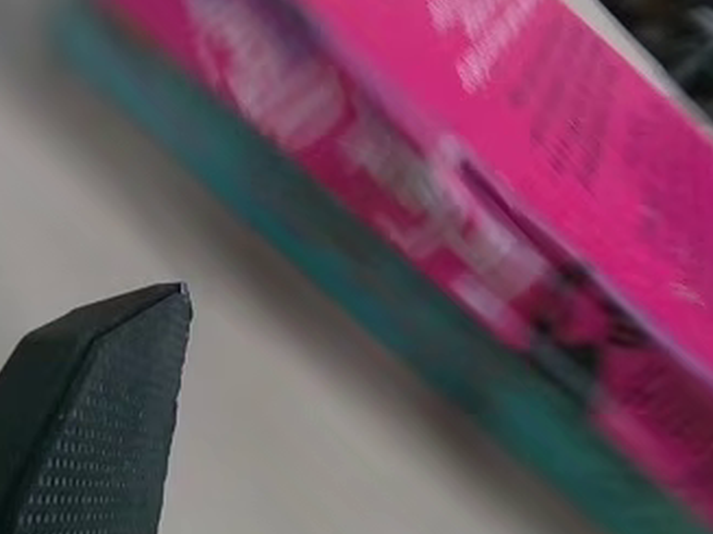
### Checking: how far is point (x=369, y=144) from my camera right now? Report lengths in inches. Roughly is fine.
7 in from the camera.

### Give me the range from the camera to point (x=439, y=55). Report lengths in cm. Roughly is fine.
Looks like 19 cm.

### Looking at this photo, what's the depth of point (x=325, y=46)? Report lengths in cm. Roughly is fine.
Approximately 17 cm.

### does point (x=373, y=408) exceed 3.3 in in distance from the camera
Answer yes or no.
yes

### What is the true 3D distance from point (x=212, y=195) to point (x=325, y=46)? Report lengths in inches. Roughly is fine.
They're about 2 in apart.

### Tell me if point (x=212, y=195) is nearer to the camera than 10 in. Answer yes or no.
yes

